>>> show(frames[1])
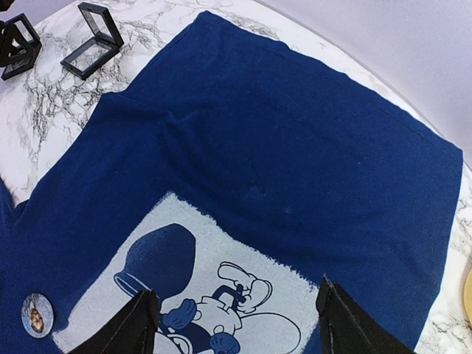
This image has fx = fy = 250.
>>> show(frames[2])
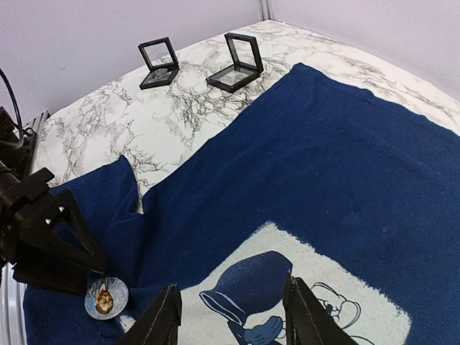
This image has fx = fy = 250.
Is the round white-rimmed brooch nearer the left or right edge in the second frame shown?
left
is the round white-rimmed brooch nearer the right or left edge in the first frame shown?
left
